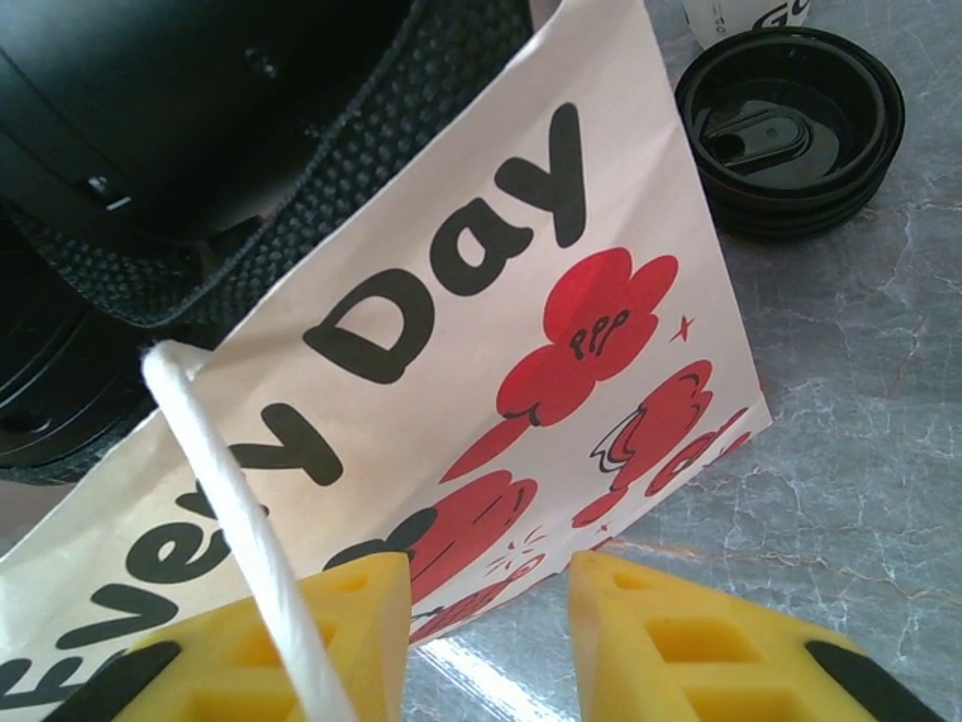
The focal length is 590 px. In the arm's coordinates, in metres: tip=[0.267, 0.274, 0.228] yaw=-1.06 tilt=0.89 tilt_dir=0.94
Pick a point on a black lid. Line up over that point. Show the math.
Black lid: pixel (792, 116)
Where the gripper would land: (692, 563)
Gap right in the image ≈ 0.071 m
Gap up in the image ≈ 0.190 m
Image right, in the arm's axes = (cos(yaw), sin(yaw)) = (cos(-1.06), sin(-1.06)) = (0.489, -0.872)
Image up, in the arm's axes = (-sin(yaw), cos(yaw)) = (0.872, 0.489)
Move = gap right × image right + gap up × image up = 0.071 × (0.489, -0.872) + 0.190 × (0.872, 0.489) = (0.200, 0.031) m
New position = tip + move = (0.267, 0.274) + (0.200, 0.031) = (0.467, 0.305) m
Distance to move = √(0.200² + 0.031²) = 0.202 m
Lined up to begin with (within 0.02 m)? 0.202 ≥ 0.02, so no
